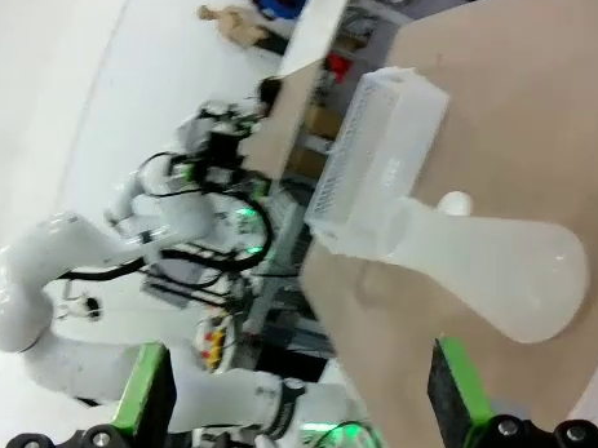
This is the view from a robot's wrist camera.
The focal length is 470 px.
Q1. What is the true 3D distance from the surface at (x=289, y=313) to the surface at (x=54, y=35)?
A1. approx. 129.1 inches

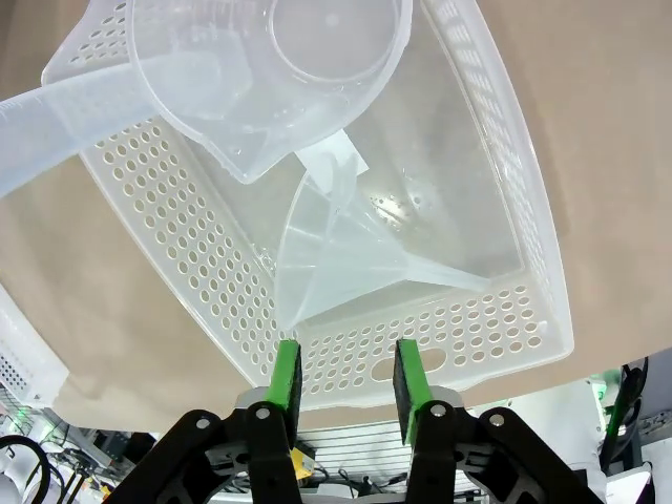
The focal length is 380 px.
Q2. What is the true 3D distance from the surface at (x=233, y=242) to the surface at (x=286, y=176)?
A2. approx. 2.5 inches

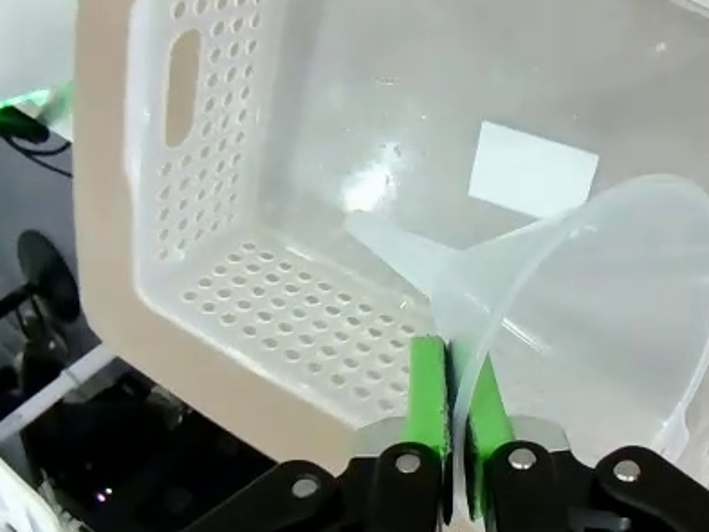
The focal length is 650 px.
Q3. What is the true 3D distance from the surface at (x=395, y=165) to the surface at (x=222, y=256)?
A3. approx. 4.1 inches

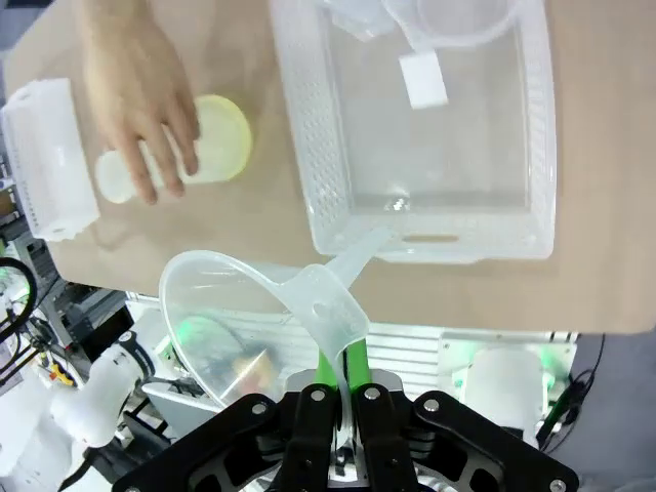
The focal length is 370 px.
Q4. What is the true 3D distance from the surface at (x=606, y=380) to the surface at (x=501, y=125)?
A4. approx. 58.2 inches

